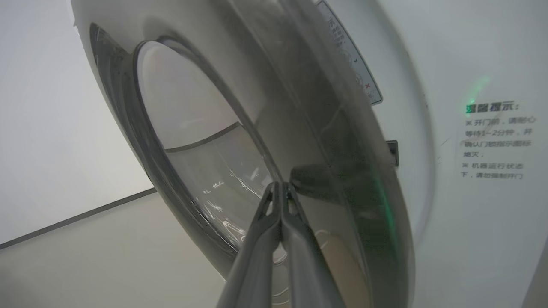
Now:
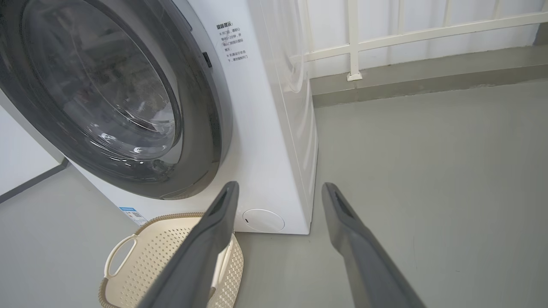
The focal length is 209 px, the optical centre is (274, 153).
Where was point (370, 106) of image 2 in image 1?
out of view
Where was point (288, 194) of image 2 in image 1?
out of view
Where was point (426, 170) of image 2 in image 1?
out of view
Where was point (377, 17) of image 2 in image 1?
out of view
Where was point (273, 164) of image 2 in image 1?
out of view
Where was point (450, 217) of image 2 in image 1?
out of view
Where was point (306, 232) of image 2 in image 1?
out of view
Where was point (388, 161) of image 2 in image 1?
out of view
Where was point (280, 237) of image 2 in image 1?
out of view
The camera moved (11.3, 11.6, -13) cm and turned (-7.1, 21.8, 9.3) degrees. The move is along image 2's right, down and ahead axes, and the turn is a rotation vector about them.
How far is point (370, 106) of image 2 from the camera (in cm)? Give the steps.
In image 1: out of view, so can't triangulate
Estimated depth ≈ 92.7 cm
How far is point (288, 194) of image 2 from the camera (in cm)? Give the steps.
In image 1: out of view, so can't triangulate
Estimated depth ≈ 41.8 cm
